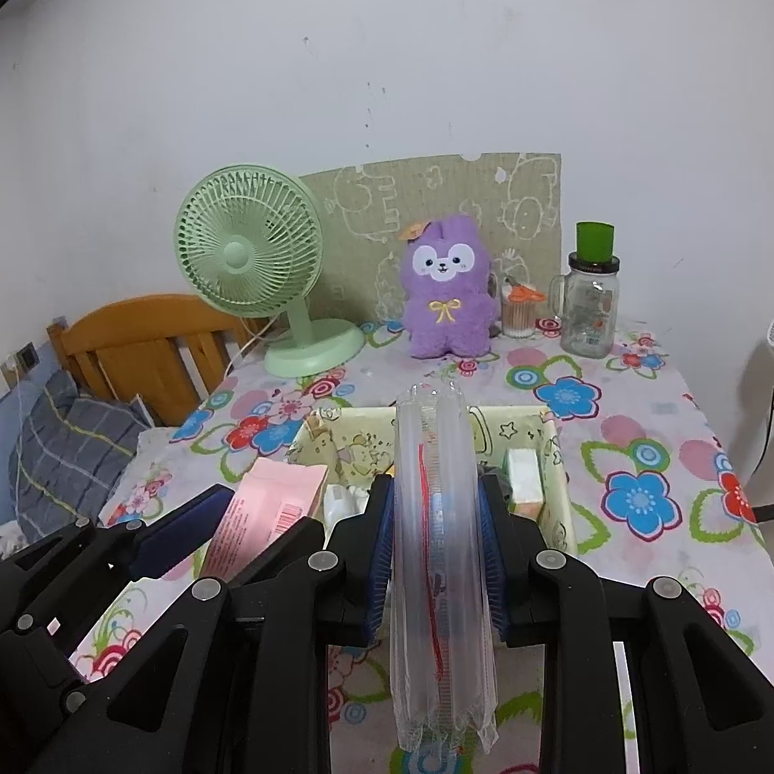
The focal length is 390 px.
Prompt: how wide would u say the purple plush toy is
[inches]
Response: From the image, the width of the purple plush toy is estimated at 4.8 inches.

Prompt: Which is the more distant of the purple plush toy and the green fan?
Response: Between the purple plush toy and the green fan, the greater distance from the camera belongs to the purple plush toy.

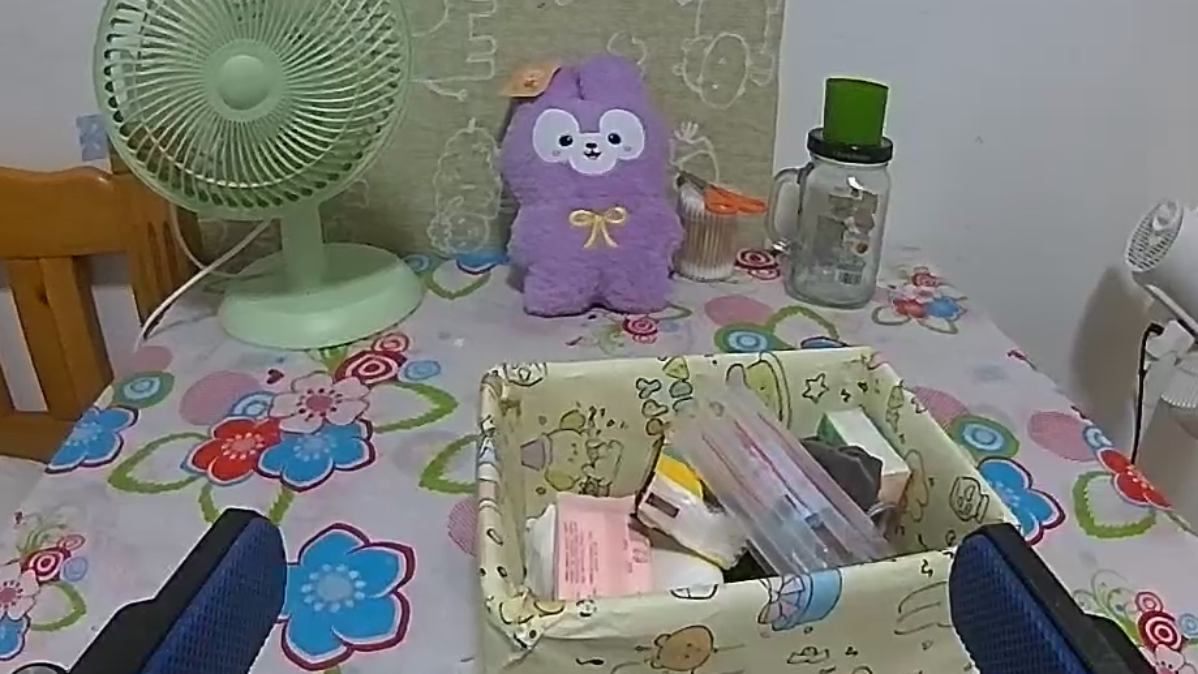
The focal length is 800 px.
Prompt: Which is the more distant of the purple plush animal and the pale yellow cartoon-print box?
Response: Between the purple plush animal and the pale yellow cartoon-print box, the greater distance from the camera belongs to the purple plush animal.

